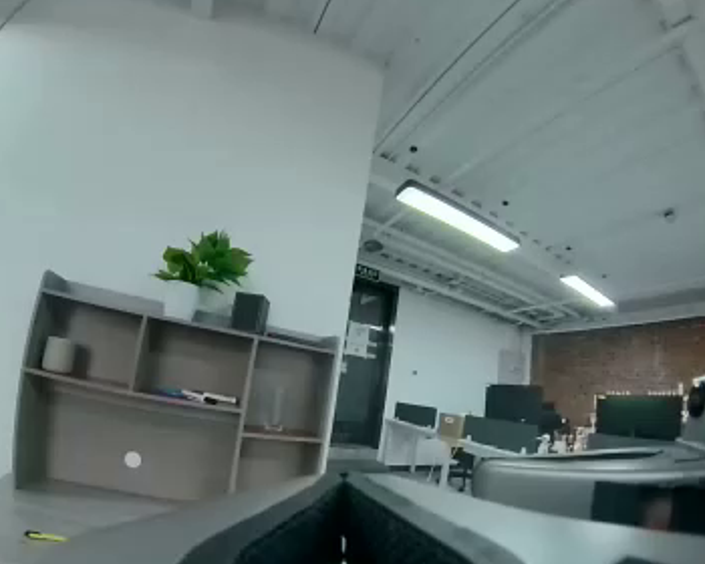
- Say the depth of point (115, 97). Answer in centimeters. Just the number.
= 91.1
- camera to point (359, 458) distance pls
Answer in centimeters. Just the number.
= 356.8
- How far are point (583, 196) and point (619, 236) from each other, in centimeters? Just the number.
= 86.4
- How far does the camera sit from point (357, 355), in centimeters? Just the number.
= 407.6
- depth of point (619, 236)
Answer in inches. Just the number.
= 101.7
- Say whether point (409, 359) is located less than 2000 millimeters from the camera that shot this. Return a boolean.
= False
